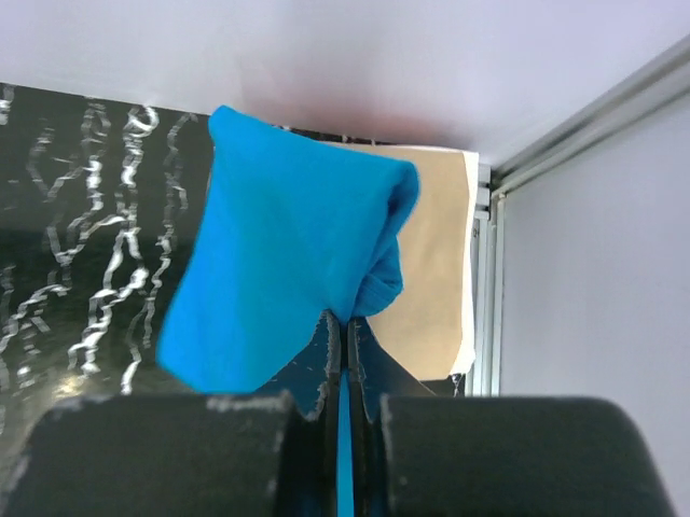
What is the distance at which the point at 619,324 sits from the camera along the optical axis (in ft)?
1.142

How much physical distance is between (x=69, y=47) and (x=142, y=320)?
25.2 centimetres

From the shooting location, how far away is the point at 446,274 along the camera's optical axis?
36.8cm

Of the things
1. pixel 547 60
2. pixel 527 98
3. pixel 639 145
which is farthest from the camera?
pixel 527 98

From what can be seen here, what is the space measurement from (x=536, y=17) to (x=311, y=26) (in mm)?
155

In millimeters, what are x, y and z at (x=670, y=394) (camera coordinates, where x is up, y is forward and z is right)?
(-94, 298, 229)

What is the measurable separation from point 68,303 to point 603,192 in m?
0.515

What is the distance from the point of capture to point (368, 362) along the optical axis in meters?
0.096

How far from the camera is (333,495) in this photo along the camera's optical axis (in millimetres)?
69

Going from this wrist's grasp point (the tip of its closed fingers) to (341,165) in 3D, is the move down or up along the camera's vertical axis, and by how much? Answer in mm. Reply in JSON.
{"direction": "up", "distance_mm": 51}

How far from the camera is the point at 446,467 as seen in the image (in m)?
0.031

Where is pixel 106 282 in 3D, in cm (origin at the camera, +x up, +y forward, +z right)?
(-1.9, 41.6, -24.1)

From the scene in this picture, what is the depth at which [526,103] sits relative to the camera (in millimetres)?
382

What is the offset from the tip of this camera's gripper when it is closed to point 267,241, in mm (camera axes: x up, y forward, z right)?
(27, 5, -28)

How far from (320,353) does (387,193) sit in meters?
0.055

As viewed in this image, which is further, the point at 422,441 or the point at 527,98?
the point at 527,98

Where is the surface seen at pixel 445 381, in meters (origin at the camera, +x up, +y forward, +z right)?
(-0.132, 0.468, 0.107)

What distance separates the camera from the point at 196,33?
326 mm

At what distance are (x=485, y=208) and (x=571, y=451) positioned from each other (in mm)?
522

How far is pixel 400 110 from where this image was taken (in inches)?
16.34

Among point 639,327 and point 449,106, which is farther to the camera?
point 449,106

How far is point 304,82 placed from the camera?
380 mm

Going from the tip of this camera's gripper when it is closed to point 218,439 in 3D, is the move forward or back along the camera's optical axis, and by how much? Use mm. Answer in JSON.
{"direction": "back", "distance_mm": 117}

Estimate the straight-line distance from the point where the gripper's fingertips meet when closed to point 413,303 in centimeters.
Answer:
22.0

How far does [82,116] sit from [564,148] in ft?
1.606

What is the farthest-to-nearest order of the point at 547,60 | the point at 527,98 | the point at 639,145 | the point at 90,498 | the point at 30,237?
the point at 30,237, the point at 527,98, the point at 639,145, the point at 547,60, the point at 90,498

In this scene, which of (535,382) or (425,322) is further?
(535,382)
